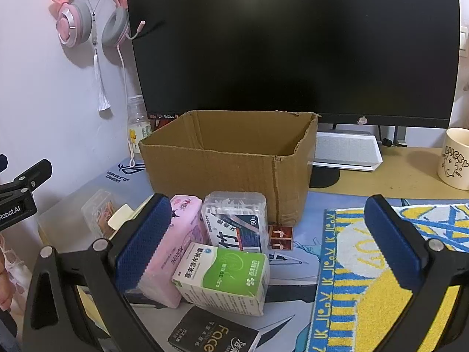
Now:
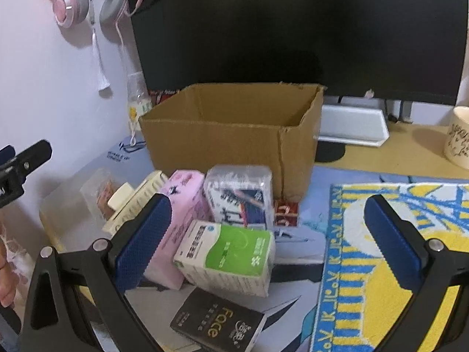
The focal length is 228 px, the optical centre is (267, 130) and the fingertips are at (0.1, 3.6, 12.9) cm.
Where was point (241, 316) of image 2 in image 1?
[237, 333]
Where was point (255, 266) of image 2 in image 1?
[250, 286]
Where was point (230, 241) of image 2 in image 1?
[226, 263]
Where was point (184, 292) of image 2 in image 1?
[182, 310]
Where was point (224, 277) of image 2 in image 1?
[220, 297]
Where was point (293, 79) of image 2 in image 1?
[288, 106]
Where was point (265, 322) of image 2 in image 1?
[259, 339]
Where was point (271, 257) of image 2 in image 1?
[266, 278]
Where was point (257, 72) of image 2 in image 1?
[254, 99]
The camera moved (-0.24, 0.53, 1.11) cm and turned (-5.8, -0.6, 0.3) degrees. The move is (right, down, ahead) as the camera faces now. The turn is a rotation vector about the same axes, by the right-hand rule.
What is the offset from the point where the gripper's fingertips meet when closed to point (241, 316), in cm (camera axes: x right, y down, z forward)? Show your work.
In image 1: (237, 333)
Lens distortion: too large to triangulate
Depth ≈ 12.9 cm
Right of the camera ≈ -2.0 cm
Down from the camera ≈ 14.1 cm
Offset = (right, down, depth) - fingertips = (-2.0, 14.1, 12.9) - (0.1, 3.6, 12.9) = (-2.1, 10.5, 0.0) cm
Is that point where the fingertips would close? no
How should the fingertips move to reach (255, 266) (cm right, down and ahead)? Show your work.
In image 1: (250, 286)
Lens distortion: too large to triangulate
Depth ≈ 14.6 cm
Right of the camera ≈ -0.9 cm
Down from the camera ≈ 10.0 cm
Offset = (right, down, depth) - fingertips = (-0.9, 10.0, 14.6) - (0.1, 3.6, 12.9) = (-1.0, 6.4, 1.7) cm
Is that point where the fingertips would close? no
